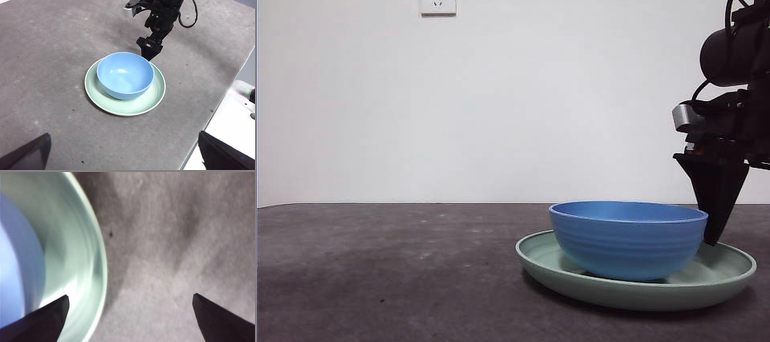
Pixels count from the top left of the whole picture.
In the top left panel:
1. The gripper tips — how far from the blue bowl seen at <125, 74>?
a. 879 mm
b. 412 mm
b
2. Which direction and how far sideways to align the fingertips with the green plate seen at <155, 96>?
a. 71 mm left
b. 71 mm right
b
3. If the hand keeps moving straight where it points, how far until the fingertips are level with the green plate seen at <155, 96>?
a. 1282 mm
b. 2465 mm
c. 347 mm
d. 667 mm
c
